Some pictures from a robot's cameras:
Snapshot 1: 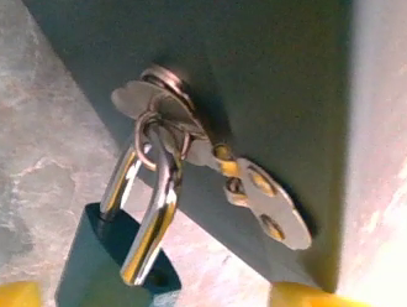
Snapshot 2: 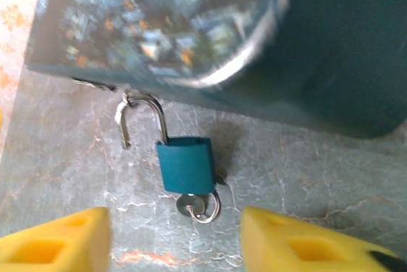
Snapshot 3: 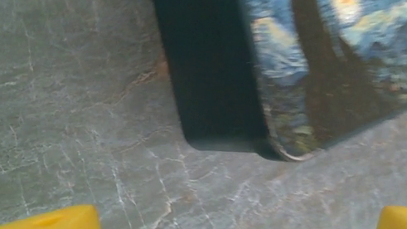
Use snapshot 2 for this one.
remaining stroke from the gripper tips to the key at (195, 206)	38 millimeters
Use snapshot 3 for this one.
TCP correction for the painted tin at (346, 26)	48 millimeters right; 38 millimeters up
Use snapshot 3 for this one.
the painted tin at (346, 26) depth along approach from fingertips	77 millimeters
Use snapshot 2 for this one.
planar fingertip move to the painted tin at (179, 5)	0 millimeters right; 67 millimeters up
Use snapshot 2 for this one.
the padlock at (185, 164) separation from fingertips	31 millimeters
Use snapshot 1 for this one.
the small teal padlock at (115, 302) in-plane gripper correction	7 millimeters left; 3 millimeters up
